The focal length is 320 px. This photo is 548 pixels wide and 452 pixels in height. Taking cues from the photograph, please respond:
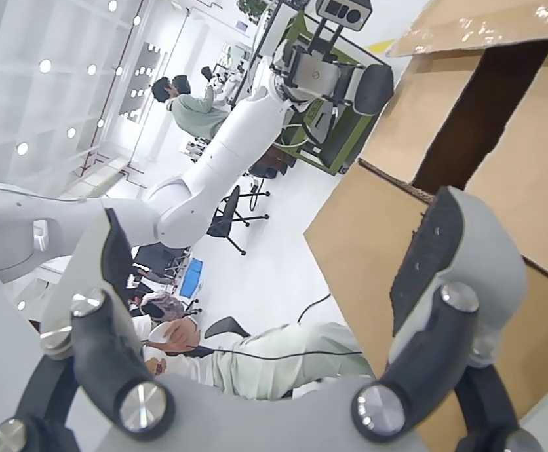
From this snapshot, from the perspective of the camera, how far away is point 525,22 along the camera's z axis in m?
0.187

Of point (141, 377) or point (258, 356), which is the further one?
point (258, 356)

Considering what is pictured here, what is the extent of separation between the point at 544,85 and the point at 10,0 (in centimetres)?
530.2

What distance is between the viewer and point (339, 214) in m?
0.384

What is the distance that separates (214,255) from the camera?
14.408 feet

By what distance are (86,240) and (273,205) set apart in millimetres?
3219

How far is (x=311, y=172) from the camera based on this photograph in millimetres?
2707

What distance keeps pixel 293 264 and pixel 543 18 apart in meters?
2.173

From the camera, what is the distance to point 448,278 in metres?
0.076

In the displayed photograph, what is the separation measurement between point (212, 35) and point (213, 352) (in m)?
5.972

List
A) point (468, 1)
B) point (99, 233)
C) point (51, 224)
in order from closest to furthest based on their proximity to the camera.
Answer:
1. point (99, 233)
2. point (468, 1)
3. point (51, 224)

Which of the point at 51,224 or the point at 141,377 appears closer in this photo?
the point at 141,377

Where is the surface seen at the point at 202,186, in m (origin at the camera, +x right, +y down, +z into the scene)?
(-0.130, -0.068, 0.549)

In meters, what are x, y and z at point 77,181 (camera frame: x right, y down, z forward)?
(-3.949, -0.869, 6.056)

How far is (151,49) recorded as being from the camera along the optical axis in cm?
566.7

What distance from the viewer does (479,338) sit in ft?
0.252

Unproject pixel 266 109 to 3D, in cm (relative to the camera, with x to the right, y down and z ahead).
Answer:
(-1.7, -19.1, 50.1)

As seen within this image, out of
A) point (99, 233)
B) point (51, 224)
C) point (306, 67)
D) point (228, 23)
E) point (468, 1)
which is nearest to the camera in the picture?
point (99, 233)

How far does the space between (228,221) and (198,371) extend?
2425 millimetres

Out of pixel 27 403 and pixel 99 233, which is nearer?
pixel 27 403

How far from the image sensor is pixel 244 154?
539mm

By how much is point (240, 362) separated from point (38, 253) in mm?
704

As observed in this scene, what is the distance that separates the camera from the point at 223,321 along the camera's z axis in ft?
3.858
